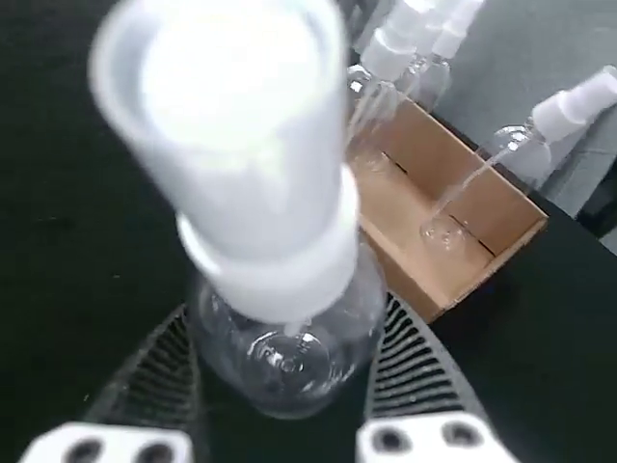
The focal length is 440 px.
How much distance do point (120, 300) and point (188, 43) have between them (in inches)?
7.13

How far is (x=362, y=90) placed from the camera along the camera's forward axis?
0.848 ft

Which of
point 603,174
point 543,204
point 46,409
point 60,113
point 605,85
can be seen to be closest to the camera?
point 46,409

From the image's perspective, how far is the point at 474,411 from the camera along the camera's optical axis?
0.267 feet

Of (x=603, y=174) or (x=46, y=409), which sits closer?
(x=46, y=409)

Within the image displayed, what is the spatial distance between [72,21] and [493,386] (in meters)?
0.383

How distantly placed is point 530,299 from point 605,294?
0.081 meters

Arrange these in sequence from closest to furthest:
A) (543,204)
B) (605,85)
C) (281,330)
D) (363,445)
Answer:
1. (363,445)
2. (281,330)
3. (605,85)
4. (543,204)

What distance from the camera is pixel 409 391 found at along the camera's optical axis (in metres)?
0.089

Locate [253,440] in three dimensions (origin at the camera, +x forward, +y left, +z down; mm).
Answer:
(188, 21, 92)

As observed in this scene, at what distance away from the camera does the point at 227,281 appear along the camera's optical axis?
0.075 m

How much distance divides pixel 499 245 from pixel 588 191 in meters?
0.349

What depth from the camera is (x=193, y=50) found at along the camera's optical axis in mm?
52

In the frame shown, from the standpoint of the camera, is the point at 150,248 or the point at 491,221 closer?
the point at 150,248

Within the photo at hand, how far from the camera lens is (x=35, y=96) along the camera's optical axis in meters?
0.273

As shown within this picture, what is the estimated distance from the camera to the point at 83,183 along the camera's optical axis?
0.243m

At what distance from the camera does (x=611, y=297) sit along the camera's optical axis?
1.092 ft

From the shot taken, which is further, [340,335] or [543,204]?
[543,204]

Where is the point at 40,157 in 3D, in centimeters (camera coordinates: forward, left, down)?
(24.5, 14.6, -3.8)

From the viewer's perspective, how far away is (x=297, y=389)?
102 mm

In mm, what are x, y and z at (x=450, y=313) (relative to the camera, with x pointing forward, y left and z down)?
(270, -91, 54)

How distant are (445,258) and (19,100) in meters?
0.291

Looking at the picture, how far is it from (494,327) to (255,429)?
16.4 cm
